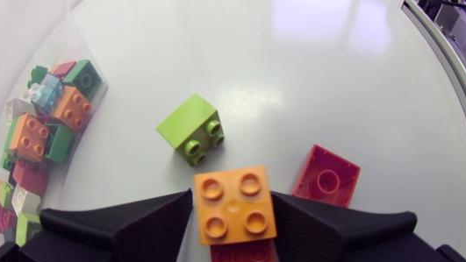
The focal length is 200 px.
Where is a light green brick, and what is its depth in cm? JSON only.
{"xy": [192, 129], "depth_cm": 10.4}
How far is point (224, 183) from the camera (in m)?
0.081
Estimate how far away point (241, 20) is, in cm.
19.1
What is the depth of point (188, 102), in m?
0.111
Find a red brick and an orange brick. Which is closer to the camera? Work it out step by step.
Red brick: at (326, 176), depth ≈ 9.8 cm
Orange brick: at (233, 206), depth ≈ 7.7 cm
Compare the depths: 7.7 < 9.8
Answer: orange brick
